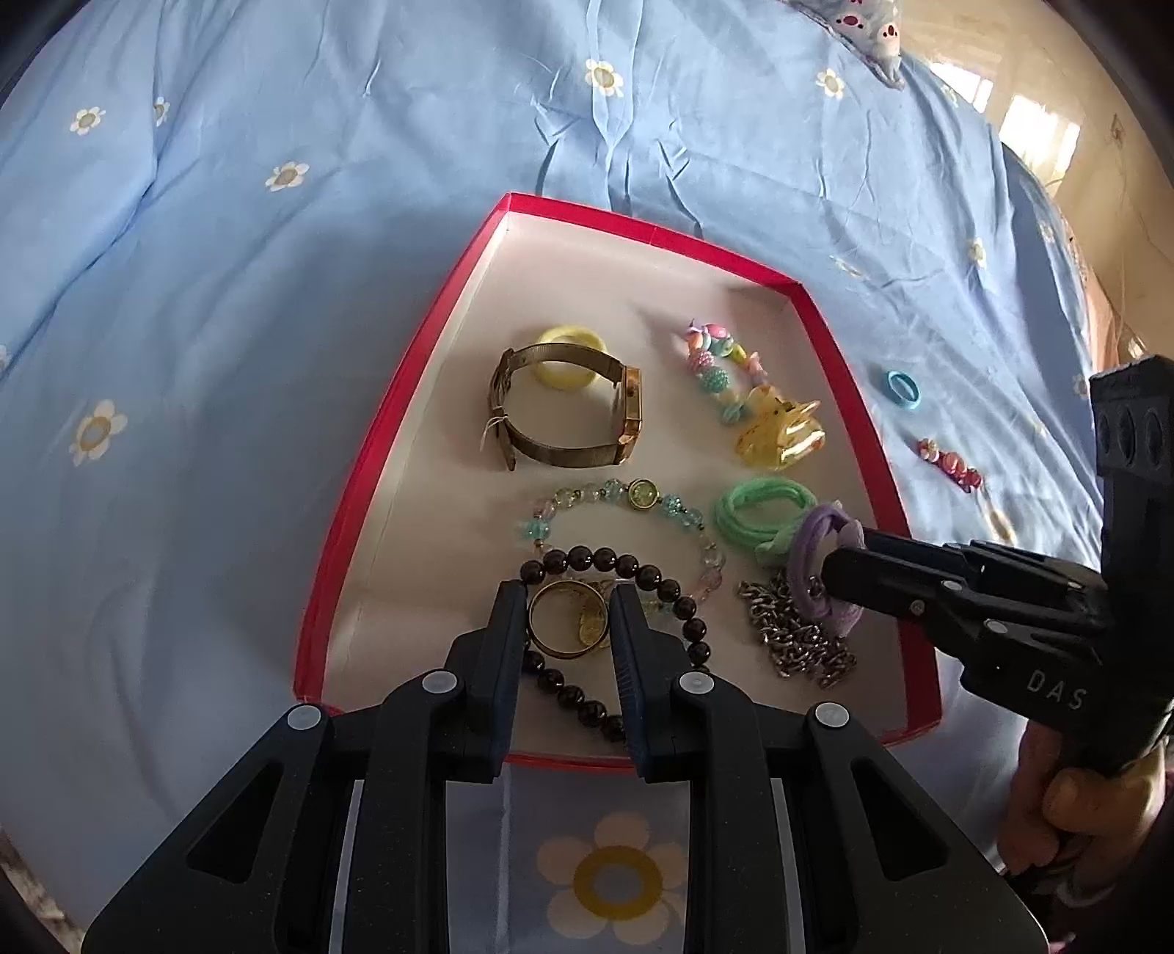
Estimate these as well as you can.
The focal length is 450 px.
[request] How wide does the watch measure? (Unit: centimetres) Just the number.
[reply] 5.5
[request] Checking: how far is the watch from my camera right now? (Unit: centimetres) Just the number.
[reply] 16.2
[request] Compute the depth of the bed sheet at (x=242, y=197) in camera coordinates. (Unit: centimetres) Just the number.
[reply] 28.5
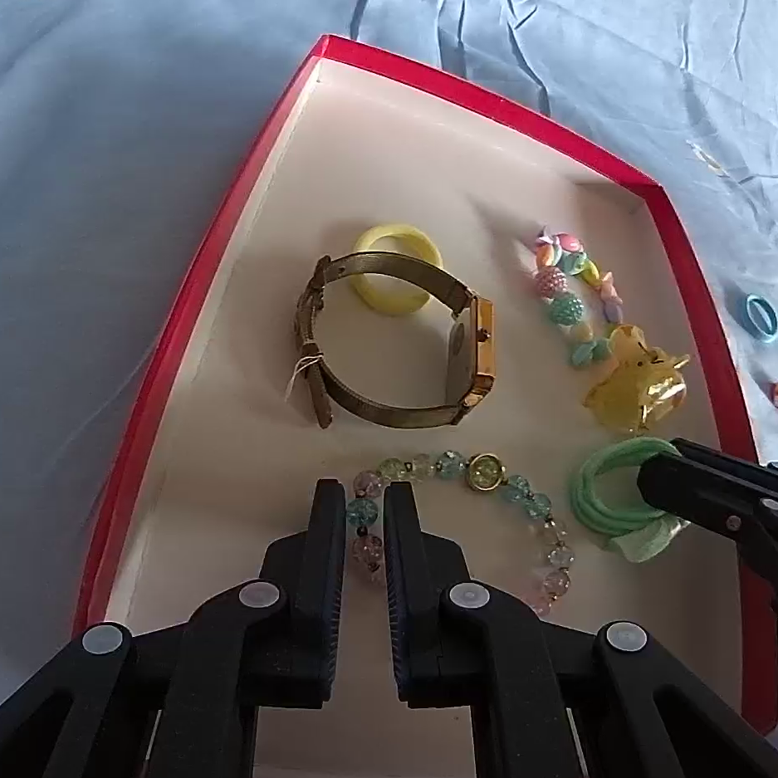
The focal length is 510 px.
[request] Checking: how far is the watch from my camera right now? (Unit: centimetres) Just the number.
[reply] 14.3
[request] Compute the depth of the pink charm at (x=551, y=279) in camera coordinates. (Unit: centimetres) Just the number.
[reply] 19.5
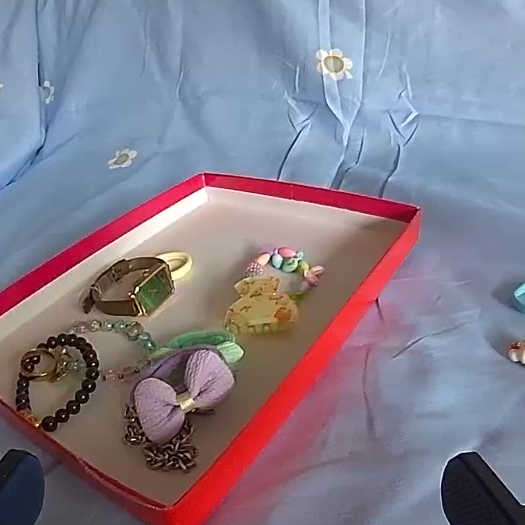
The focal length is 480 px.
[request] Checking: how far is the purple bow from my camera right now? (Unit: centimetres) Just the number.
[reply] 20.8
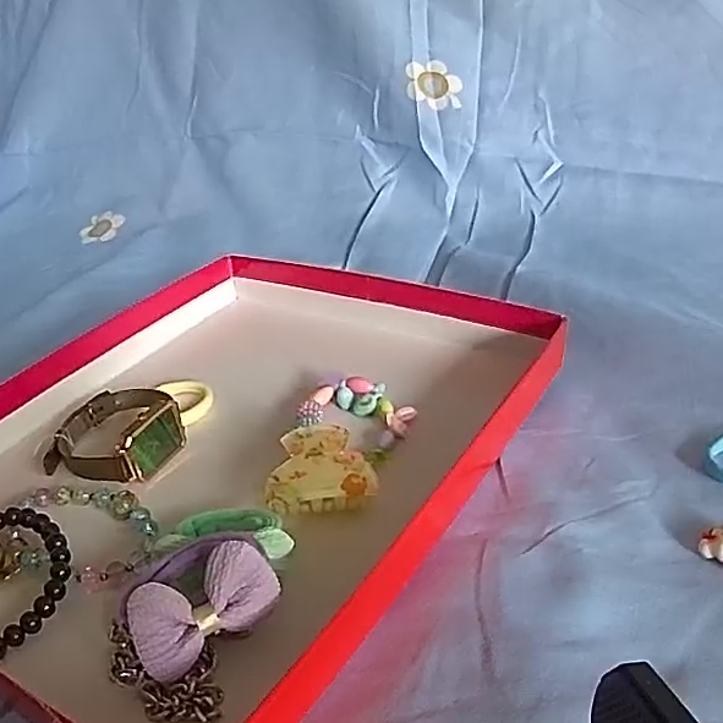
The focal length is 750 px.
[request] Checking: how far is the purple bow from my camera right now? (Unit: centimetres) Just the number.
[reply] 21.7
